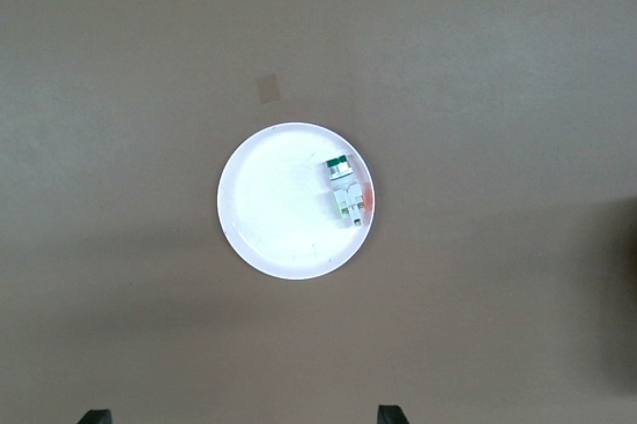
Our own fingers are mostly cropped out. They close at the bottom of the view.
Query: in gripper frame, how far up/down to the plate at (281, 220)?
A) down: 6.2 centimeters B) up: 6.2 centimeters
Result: B) up: 6.2 centimeters
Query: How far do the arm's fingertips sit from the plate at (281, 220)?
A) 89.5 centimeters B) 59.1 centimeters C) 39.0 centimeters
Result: C) 39.0 centimeters
